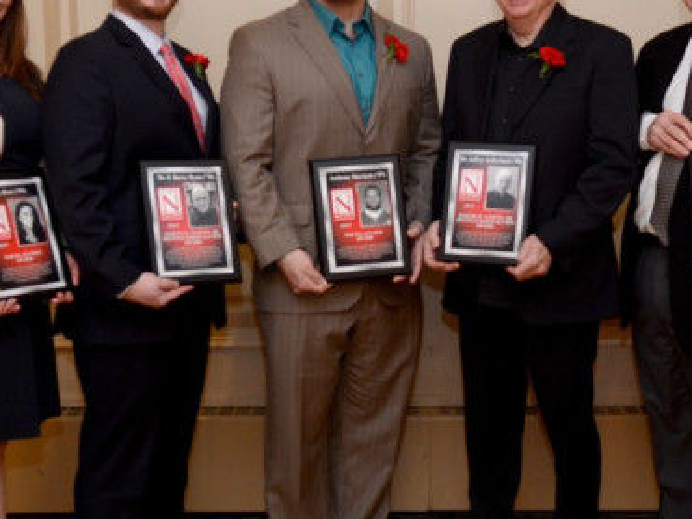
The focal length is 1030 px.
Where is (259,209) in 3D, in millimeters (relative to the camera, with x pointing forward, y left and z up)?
(2645, 218, 127)

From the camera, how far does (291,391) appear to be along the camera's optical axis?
2777 millimetres

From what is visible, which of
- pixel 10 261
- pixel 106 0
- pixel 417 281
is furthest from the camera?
pixel 106 0

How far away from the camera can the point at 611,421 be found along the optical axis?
136 inches

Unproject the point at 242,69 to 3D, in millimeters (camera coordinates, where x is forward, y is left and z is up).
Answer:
(2696, 265, 490)

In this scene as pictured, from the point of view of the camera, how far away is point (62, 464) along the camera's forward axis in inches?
140

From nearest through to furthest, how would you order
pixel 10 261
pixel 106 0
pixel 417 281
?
pixel 10 261 < pixel 417 281 < pixel 106 0

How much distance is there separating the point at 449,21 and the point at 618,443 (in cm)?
154

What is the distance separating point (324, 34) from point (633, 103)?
2.69 ft

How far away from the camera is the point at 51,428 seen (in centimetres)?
355

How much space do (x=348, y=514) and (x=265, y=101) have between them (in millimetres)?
1195

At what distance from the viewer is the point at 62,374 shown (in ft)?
11.9

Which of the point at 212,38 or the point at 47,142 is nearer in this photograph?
the point at 47,142

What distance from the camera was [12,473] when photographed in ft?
11.7

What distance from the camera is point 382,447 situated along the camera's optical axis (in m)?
2.94

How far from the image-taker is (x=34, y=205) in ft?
8.20

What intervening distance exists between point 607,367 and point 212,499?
1.43 m

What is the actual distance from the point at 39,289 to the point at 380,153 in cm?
92

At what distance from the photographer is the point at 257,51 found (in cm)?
269

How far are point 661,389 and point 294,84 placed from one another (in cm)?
129

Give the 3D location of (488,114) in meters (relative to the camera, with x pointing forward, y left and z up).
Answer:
(2.71, -0.38, 0.38)

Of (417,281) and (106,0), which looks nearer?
(417,281)
